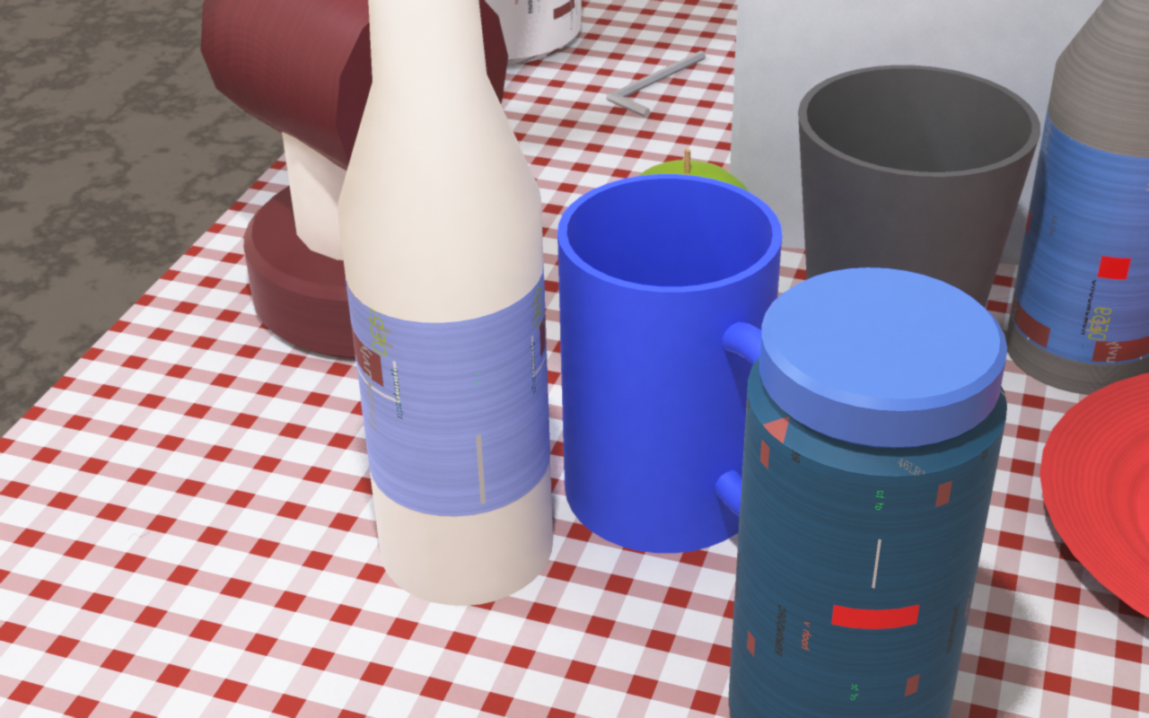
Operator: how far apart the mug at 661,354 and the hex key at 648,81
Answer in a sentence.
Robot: Measured in 3D, the distance from the mug at 661,354 to the hex key at 648,81 is 365 mm.
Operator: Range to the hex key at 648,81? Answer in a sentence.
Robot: The hex key at 648,81 is at a depth of 817 mm.
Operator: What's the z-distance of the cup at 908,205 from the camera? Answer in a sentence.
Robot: Measured from the camera, the cup at 908,205 is 525 mm away.
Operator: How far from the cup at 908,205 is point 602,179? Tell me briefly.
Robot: From point 602,179 to the cup at 908,205 it is 241 mm.
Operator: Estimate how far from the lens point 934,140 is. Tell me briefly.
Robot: The z-distance from the camera to point 934,140 is 592 mm.
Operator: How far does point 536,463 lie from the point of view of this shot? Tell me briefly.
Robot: Measured from the camera, point 536,463 is 497 mm away.
